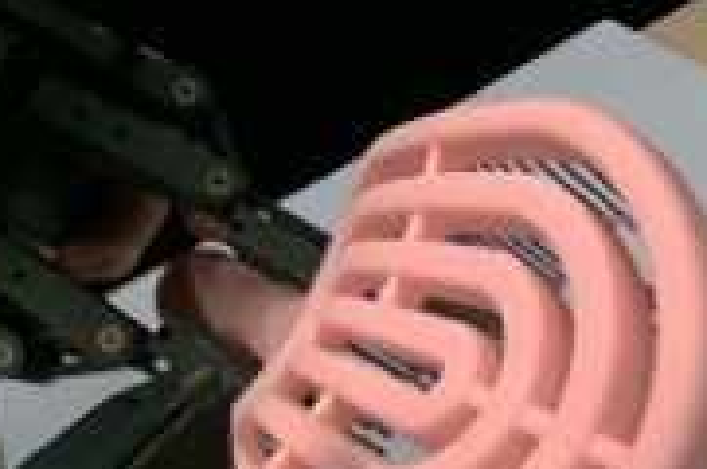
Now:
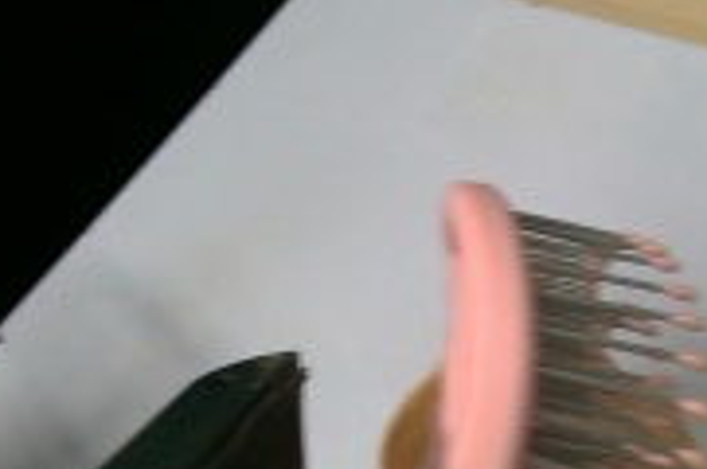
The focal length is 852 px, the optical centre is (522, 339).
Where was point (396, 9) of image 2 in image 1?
[662, 81]
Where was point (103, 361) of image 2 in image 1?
hidden
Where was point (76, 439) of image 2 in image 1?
hidden
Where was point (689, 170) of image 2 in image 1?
out of view
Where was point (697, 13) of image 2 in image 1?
out of view
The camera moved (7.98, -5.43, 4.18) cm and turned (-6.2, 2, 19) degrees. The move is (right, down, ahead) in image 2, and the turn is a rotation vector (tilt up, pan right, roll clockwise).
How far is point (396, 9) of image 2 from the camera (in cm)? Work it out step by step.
Match in image 1: (662, 81)
Lens distortion: small
Without the rotation = (662, 81) rotated by (6.2, -2, -19) degrees = (527, -49)
Parallax in x = 527 - 396 = 131 px
Pixels from centre = 527 - 522 = 5 px
Depth = (focal length × move right - pixels from centre × move ahead) / parallax = (852 × 7.98 - 5 × 4.18) / 131 = (6798.96 - 20.9) / 131 = 6778.06 / 131 = 51.7 cm
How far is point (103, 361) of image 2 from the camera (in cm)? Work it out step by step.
Match in image 1: hidden, so can't triangulate
Estimated depth ≈ 47.5 cm
